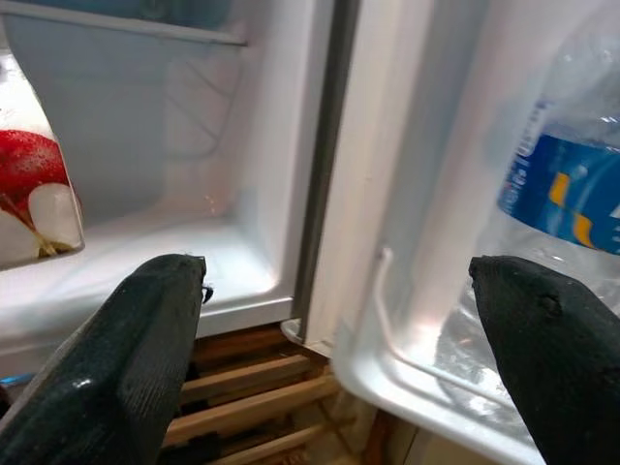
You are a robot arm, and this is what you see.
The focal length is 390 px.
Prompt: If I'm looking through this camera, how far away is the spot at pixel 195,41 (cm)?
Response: 39

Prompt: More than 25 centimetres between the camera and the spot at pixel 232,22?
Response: Yes

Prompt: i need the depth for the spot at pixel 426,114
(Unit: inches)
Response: 7

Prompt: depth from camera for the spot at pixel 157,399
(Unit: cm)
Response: 7

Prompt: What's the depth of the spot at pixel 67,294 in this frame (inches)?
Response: 11

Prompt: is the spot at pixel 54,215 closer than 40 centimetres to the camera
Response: Yes

